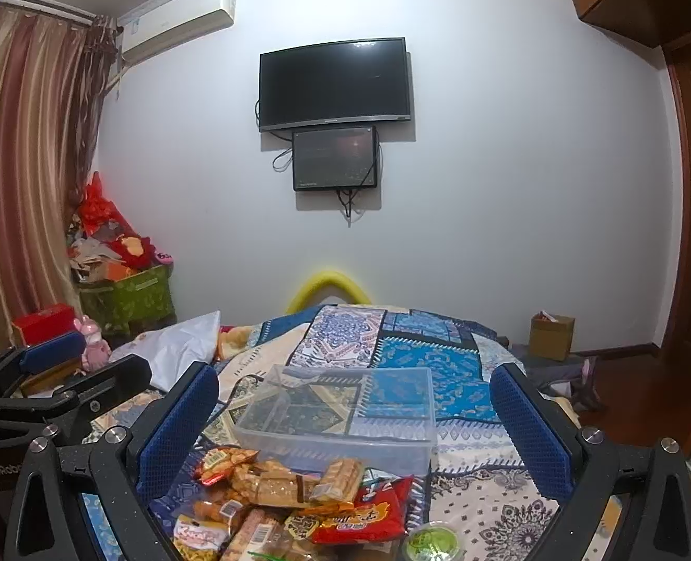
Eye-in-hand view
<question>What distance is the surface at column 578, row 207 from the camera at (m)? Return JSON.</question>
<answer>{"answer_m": 1.313}</answer>
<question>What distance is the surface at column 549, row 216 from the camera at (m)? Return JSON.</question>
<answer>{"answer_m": 1.356}</answer>
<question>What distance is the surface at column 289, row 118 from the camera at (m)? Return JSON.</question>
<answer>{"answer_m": 1.375}</answer>
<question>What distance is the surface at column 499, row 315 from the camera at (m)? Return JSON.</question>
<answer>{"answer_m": 1.532}</answer>
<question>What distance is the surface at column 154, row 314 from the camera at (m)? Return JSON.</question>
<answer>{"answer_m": 1.602}</answer>
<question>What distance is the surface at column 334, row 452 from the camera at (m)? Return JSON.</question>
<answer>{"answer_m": 0.356}</answer>
